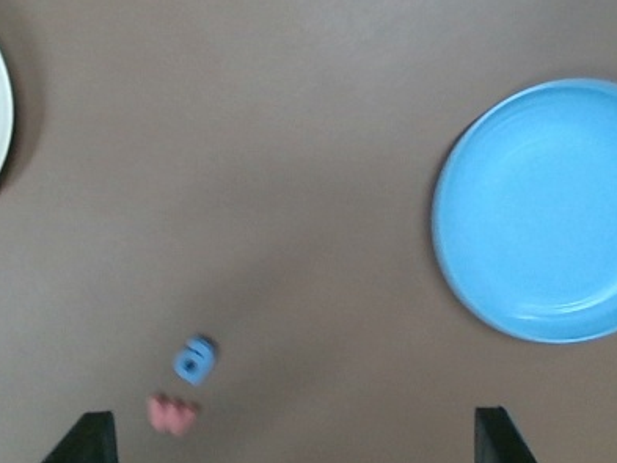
* **the surface at (x=73, y=286) depth:** 19.1 inches.
* **the surface at (x=540, y=0) camera distance:** 16.8 inches.
* **spatial distance the surface at (x=369, y=248) to the surface at (x=540, y=0):** 8.8 inches.
* **depth of the surface at (x=369, y=248):** 18.5 inches.
